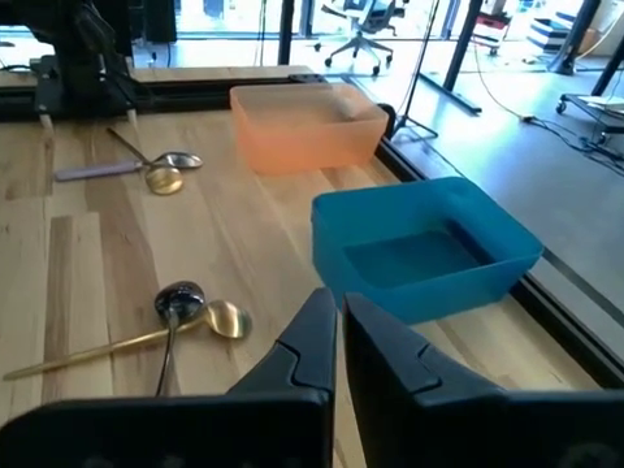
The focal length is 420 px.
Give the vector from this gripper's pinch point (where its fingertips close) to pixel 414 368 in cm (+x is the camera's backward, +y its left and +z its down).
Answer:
(4.3, -0.6, 0.2)

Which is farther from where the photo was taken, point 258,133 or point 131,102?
point 131,102

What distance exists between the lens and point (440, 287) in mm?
333

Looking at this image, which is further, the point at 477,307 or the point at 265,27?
the point at 265,27

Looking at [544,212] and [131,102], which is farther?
[544,212]

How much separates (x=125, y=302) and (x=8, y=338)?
3.31 inches

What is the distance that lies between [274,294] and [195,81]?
452 mm

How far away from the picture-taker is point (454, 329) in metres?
0.371

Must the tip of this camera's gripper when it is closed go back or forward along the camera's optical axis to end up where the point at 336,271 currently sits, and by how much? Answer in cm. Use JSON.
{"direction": "forward", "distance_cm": 24.5}

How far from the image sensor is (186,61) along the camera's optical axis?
2.920 m

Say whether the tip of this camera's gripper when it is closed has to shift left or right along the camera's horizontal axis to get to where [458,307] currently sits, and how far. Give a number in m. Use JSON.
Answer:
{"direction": "right", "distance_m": 0.120}

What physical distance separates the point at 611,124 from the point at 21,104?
343.8 cm

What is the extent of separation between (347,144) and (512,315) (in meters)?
0.284

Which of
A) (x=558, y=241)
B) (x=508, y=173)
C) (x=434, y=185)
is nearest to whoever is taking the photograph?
(x=434, y=185)

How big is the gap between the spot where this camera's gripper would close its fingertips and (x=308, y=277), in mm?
291

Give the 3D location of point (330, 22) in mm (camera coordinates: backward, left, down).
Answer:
(-3429, -153, -1723)

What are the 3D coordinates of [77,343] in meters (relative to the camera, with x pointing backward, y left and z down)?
(-0.314, 0.177, 0.083)

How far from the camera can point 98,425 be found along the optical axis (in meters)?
0.034

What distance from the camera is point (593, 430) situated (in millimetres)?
36

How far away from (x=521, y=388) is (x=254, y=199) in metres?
0.320

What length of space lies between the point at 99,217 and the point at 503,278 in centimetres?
39.1

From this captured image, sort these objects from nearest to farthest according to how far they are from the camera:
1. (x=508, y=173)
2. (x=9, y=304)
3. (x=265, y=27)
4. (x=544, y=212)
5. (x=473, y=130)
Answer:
1. (x=9, y=304)
2. (x=544, y=212)
3. (x=508, y=173)
4. (x=473, y=130)
5. (x=265, y=27)

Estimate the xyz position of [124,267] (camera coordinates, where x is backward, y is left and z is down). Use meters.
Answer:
(-0.379, 0.170, 0.030)

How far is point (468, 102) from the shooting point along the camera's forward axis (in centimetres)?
309.6

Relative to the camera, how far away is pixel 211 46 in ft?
10.647

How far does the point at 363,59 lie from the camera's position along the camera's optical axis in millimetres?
3477

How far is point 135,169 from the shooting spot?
497 millimetres
